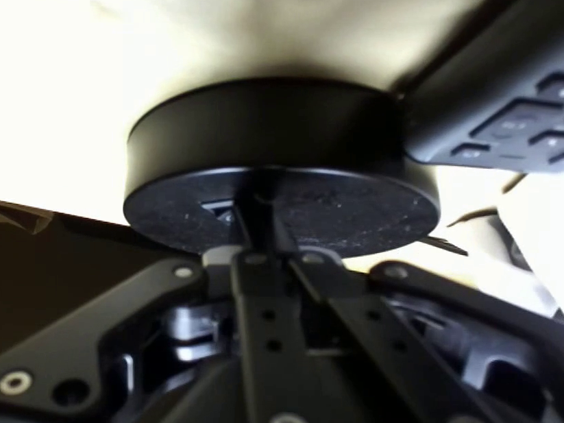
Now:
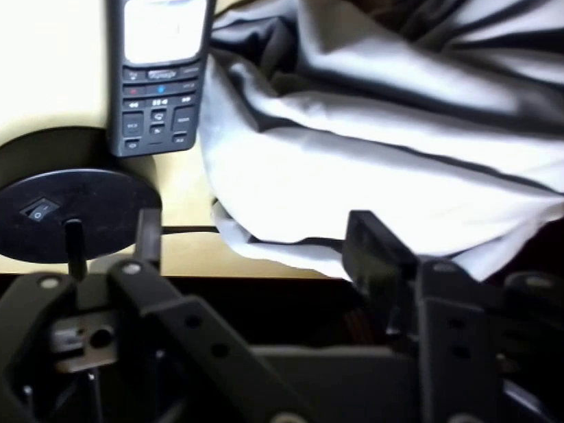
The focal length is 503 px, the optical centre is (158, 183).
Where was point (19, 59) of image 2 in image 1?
out of view
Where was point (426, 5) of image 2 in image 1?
out of view
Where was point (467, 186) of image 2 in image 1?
out of view
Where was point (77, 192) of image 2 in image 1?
[311, 200]
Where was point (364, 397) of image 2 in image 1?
on the gripper
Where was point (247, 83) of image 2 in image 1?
out of view
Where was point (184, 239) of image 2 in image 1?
hidden
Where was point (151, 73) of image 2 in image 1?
out of view
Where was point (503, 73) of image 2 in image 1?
out of view
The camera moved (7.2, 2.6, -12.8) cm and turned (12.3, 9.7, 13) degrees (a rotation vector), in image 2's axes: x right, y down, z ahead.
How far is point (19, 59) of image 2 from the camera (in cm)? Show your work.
Same point in image 1: out of view, so can't triangulate
Depth ≈ 23.9 cm
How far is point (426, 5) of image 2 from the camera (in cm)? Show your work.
Same point in image 1: out of view, so can't triangulate
Depth ≈ 20.6 cm
